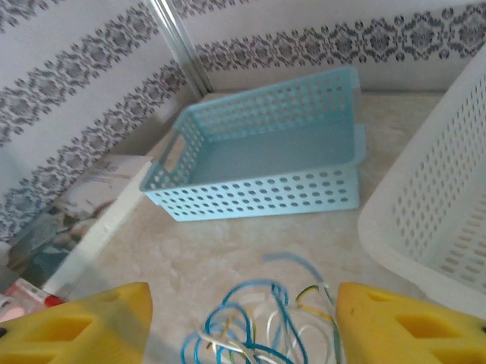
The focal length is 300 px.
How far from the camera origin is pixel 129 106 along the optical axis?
67.5cm

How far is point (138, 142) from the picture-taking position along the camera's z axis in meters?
0.71

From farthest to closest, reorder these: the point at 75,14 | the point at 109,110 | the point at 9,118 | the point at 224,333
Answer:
the point at 109,110, the point at 75,14, the point at 9,118, the point at 224,333

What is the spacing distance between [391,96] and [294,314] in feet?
1.23

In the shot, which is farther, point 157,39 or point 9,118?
point 157,39

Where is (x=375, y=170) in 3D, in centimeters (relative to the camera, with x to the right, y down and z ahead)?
(17.3, -2.0, 38.8)

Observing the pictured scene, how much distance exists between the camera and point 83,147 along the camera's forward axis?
620mm

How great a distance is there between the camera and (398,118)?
0.44 meters

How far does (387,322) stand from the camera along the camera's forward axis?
0.217ft

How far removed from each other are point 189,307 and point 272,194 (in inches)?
6.54

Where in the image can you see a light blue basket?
(258, 170)

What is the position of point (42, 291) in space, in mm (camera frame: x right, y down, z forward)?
(-303, 160, 445)

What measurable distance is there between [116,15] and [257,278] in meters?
0.60

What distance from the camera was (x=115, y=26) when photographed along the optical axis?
2.014 ft

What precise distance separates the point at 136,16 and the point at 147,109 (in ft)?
0.64

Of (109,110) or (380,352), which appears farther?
(109,110)

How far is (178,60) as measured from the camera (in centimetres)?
73.5

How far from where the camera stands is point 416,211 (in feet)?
0.84
